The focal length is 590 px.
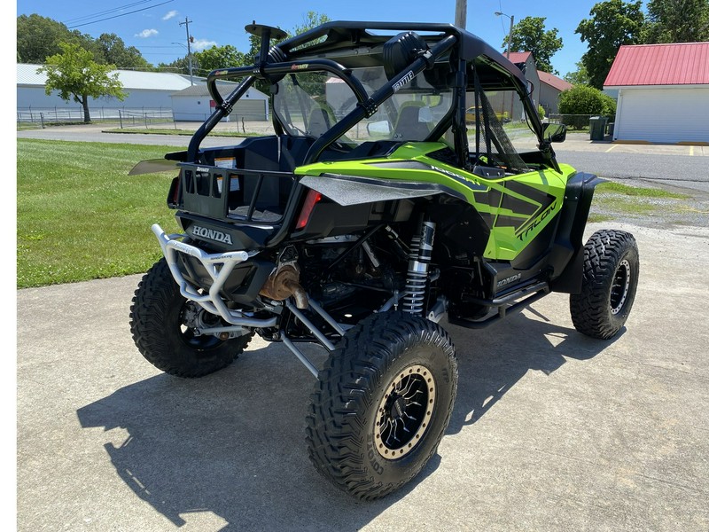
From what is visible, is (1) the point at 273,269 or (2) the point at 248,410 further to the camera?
(2) the point at 248,410

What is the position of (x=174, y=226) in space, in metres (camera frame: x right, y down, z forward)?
(-2.69, -0.59, 8.82)

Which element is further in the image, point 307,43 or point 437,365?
point 307,43

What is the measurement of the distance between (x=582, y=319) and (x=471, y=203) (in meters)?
2.10

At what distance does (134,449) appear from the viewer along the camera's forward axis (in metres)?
3.32

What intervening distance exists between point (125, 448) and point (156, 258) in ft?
13.6

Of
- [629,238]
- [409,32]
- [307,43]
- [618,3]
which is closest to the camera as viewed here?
[409,32]

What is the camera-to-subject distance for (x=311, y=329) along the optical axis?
10.8 feet

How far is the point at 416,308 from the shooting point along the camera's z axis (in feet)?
11.1

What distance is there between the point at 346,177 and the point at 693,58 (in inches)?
1435

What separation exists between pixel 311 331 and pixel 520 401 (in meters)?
1.57

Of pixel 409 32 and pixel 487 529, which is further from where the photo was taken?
pixel 409 32

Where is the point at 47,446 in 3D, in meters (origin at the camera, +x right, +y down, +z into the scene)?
(-1.72, 1.01, 3.34)

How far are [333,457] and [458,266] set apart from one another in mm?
1693

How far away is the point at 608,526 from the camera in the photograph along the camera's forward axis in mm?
2707

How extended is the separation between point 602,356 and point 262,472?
2.92 m

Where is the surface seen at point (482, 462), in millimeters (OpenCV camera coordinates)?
(703, 1077, 3200)

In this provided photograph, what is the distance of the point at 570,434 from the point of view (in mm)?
3470

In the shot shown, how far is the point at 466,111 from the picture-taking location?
138 inches

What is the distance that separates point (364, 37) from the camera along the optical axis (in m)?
3.75

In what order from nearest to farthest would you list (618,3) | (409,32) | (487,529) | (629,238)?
(487,529)
(409,32)
(629,238)
(618,3)

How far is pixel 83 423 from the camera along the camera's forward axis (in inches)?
141

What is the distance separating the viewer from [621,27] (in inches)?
2217
